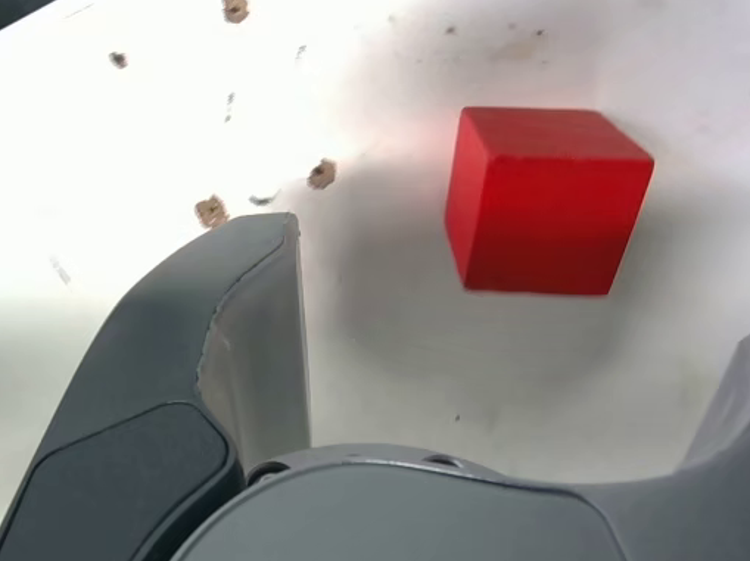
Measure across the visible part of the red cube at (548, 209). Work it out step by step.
Real span ≈ 5.2 cm
Edges: (544, 291), (553, 110)
Span in pixels = √((553 − 544)² + (291 − 110)²) = 181 px
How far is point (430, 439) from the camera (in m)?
0.242
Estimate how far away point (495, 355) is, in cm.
21.7
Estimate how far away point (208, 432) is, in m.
0.071
